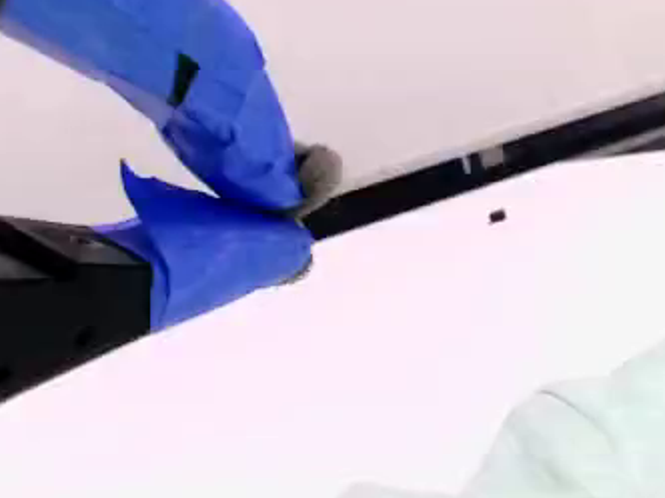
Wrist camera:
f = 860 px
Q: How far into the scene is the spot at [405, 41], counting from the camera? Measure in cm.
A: roughly 88.2 cm
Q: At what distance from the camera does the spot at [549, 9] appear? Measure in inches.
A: roughly 36.8 in
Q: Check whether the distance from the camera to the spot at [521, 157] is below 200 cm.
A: yes
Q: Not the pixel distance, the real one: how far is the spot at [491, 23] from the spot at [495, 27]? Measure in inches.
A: roughly 0.3 in
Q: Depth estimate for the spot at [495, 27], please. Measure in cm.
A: roughly 91.5 cm
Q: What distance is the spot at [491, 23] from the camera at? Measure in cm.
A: roughly 91.2 cm
